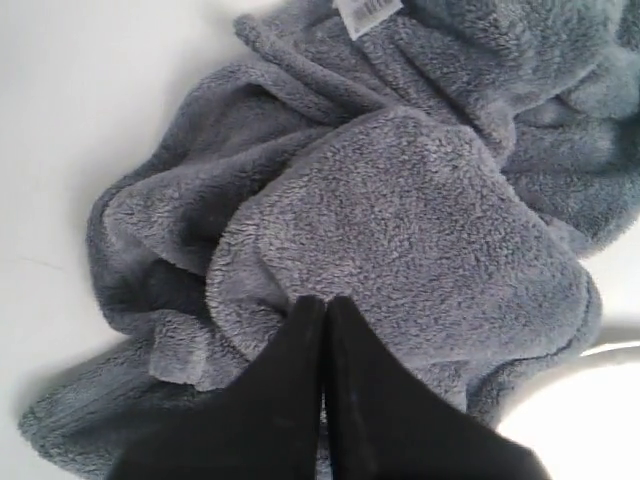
measured depth of the towel at (400, 221) - 21 cm
depth reading for the spot at (339, 227) - 21 cm
lens-to-spot at (353, 51) distance - 27 cm
